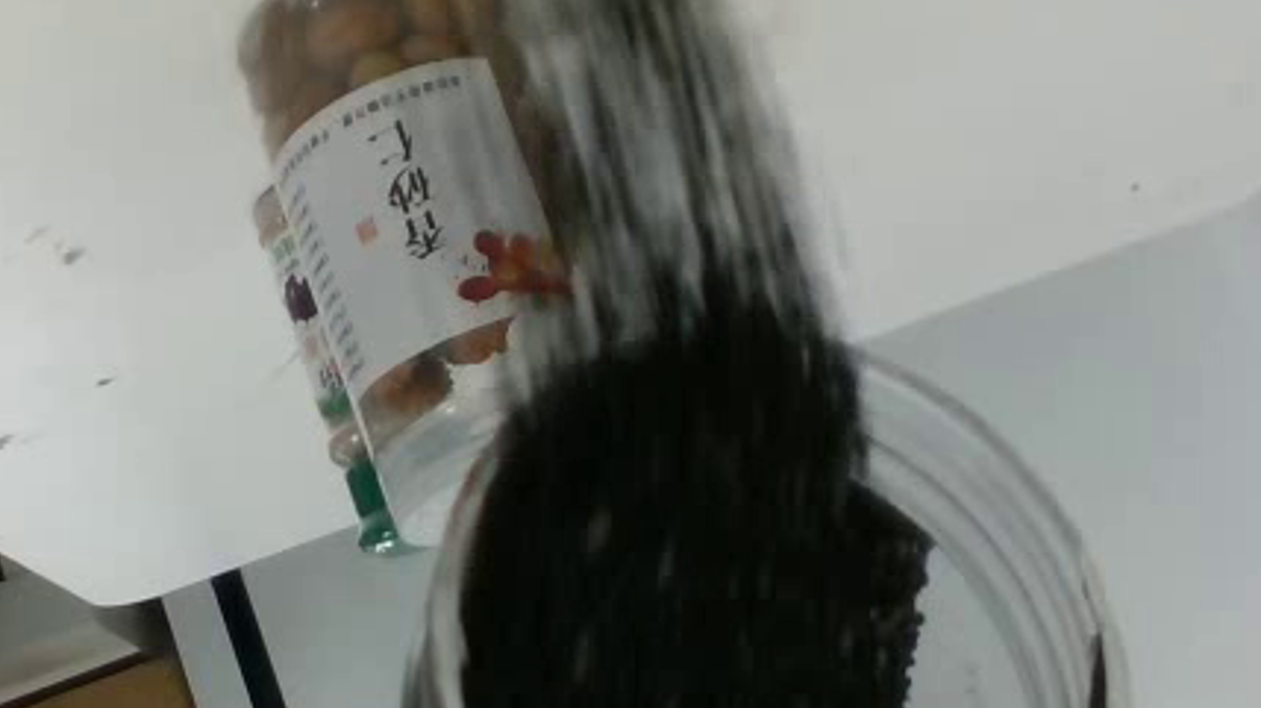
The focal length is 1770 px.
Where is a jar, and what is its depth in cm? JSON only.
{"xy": [383, 69], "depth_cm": 37.8}
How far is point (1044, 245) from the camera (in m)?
0.806
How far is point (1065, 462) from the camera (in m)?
1.030
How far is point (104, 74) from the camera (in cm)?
39.8
